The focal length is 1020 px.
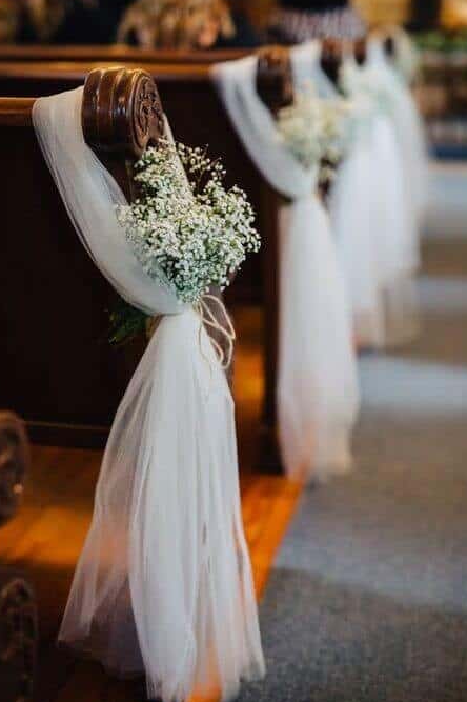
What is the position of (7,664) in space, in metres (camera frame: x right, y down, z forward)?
(-0.24, 0.33, 1.08)

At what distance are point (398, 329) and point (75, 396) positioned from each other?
254cm

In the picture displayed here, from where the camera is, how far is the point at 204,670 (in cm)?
191

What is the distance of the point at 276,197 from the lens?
283cm

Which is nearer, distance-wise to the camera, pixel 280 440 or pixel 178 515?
pixel 178 515

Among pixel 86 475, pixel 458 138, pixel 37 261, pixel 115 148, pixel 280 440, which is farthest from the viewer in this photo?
pixel 458 138

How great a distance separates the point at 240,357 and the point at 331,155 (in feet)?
3.70

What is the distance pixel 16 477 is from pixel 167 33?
3280mm

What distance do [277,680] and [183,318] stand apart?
2.61 feet

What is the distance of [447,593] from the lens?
7.82 ft

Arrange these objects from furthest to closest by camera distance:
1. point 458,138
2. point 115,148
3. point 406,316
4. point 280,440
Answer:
point 458,138, point 406,316, point 280,440, point 115,148

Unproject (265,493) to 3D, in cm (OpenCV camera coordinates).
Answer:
(9, 41, 291)

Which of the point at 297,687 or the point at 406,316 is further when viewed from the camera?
the point at 406,316

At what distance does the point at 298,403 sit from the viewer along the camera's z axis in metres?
2.94

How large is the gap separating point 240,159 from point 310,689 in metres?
1.45

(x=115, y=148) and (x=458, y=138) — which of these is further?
(x=458, y=138)

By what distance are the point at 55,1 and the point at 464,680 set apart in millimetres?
3446

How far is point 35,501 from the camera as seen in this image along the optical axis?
2.73 metres

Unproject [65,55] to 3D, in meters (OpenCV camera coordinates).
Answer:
(-0.56, -0.98, 3.38)

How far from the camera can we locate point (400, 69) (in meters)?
5.91

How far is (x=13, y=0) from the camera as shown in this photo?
6942 mm

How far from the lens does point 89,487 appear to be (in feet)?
7.74

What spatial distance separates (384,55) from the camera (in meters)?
5.34
